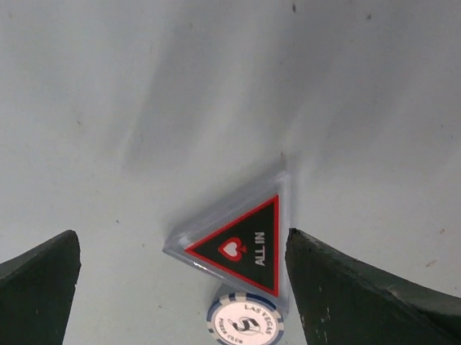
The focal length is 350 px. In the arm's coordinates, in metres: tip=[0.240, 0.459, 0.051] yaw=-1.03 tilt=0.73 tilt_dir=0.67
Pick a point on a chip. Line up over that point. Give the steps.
Chip: at (244, 317)
Going straight down, the gripper lands at: (189, 220)
Gap right in the image ≈ 0.029 m
Gap up in the image ≈ -0.051 m
Image right, in the arm's axes = (cos(yaw), sin(yaw)) = (cos(-1.03), sin(-1.03)) = (0.515, -0.857)
Image up, in the arm's axes = (-sin(yaw), cos(yaw)) = (0.857, 0.515)
Move = gap right · image right + gap up · image up = 0.029 · (0.515, -0.857) + (-0.051) · (0.857, 0.515) = (-0.029, -0.051) m
Target = tip + move = (0.240, 0.459) + (-0.029, -0.051) = (0.211, 0.408) m
Distance to move = √((-0.029)² + (-0.051)²) = 0.059 m
Lined up to begin with (within 0.02 m)? 0.059 ≥ 0.02, so no
